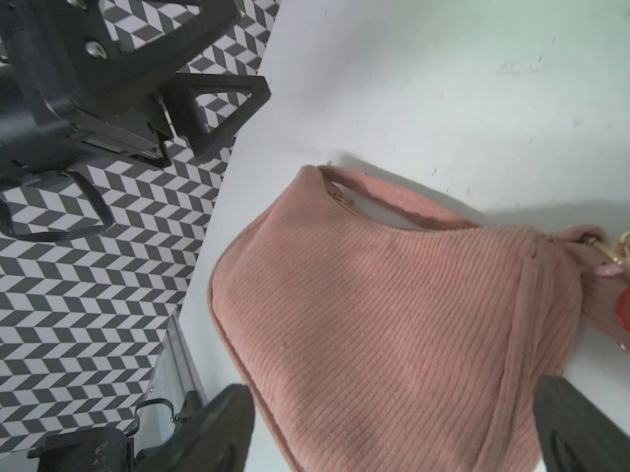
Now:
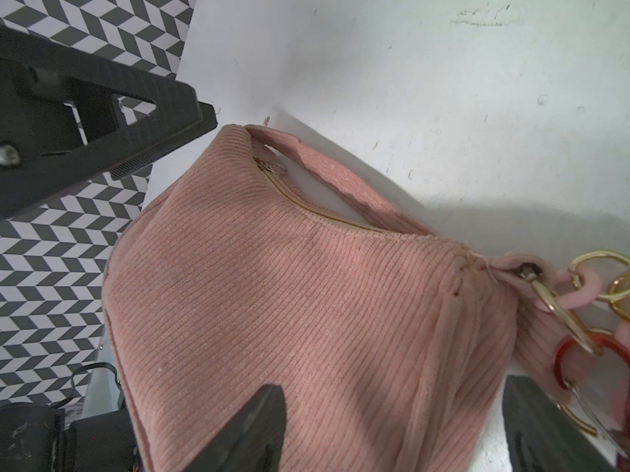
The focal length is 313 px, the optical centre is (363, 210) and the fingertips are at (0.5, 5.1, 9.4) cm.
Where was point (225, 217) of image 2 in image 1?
[316, 232]
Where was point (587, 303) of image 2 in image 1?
out of view
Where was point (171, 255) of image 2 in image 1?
[276, 262]
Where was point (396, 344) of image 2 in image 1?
[488, 300]
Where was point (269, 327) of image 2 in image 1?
[365, 314]
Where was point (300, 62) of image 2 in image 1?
[360, 114]
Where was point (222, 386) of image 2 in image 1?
[333, 359]
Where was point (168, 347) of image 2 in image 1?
[284, 331]
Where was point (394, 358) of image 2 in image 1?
[487, 310]
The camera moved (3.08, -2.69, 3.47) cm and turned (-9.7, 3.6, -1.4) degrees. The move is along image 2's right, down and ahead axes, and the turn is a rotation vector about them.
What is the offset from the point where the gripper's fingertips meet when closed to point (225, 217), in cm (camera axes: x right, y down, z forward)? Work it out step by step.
In image 1: (316, 232)
Lens distortion: small
With the camera's turn undone = (316, 232) rotated by (9.7, -3.6, 1.4) degrees = (296, 177)
Parallax in x = 296 - 225 = 71 px
Pixels from centre = 296 - 363 = -67 px
Depth = (focal length × move right - pixels from centre × move ahead) / parallax = (313 × 3.08 - (-67) × 3.47) / 71 = (964.04 - (-232.49)) / 71 = 1196.53 / 71 = 16.9 cm
Right of the camera = (x - centre x) × depth / focal length = (225 - 363) × 16.9 / 313 = -7.5 cm
Down from the camera = (y - centre y) × depth / focal length = (217 - 210) × 16.9 / 313 = 0.4 cm
Offset = (right, down, depth) - fingertips = (-7.5, 0.4, 16.9) - (0.5, 5.1, 9.4) = (-8.0, -4.7, 7.5) cm
Between the fingers? no
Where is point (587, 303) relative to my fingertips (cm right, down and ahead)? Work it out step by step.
In image 1: out of view, so can't triangulate
Estimated depth ≈ 10.0 cm
Right of the camera ≈ 7.2 cm
Down from the camera ≈ 2.8 cm
Offset = (right, down, depth) - fingertips = (7.2, 2.8, 10.0) - (0.5, 5.1, 9.4) = (6.7, -2.3, 0.6) cm
Between the fingers? no
